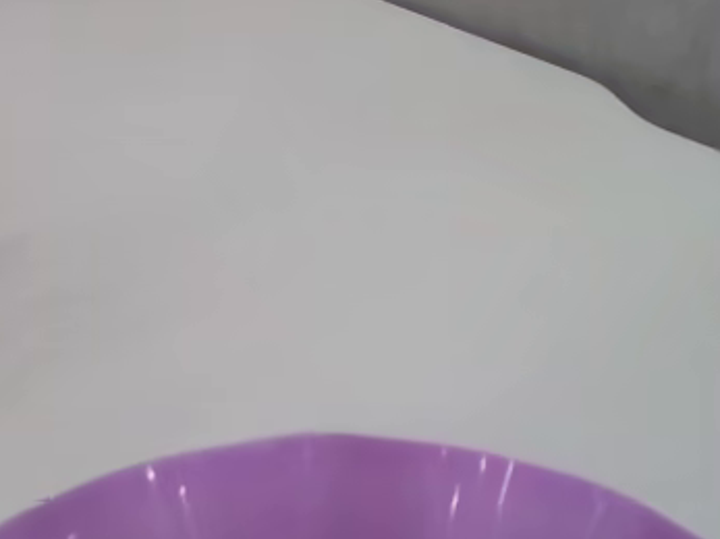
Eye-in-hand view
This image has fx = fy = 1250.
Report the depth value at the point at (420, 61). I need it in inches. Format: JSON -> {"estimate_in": 26.5}
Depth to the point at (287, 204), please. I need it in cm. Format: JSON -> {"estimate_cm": 51.7}
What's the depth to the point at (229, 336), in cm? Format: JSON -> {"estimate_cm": 43.1}
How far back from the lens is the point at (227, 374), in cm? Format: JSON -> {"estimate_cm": 41.2}
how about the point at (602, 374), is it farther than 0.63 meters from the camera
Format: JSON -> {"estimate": false}
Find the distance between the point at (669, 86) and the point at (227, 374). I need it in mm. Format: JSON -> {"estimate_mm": 325}
